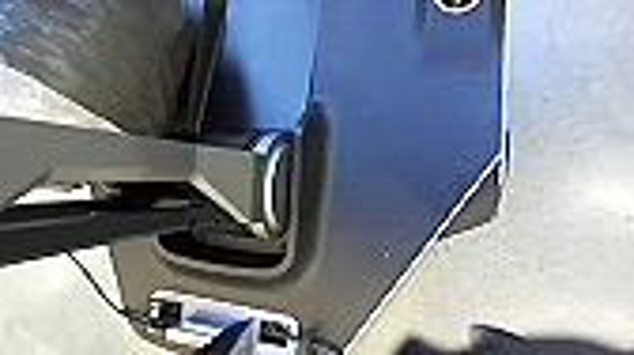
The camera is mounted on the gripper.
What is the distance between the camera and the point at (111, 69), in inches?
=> I'd estimate 12.6 inches.
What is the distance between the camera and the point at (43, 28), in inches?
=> I'd estimate 10.9 inches.
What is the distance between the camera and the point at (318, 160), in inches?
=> I'd estimate 15.7 inches.
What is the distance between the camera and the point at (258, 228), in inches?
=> I'd estimate 14.0 inches.
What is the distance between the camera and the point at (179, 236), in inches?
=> I'd estimate 19.3 inches.
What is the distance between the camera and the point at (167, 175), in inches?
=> I'd estimate 9.6 inches.
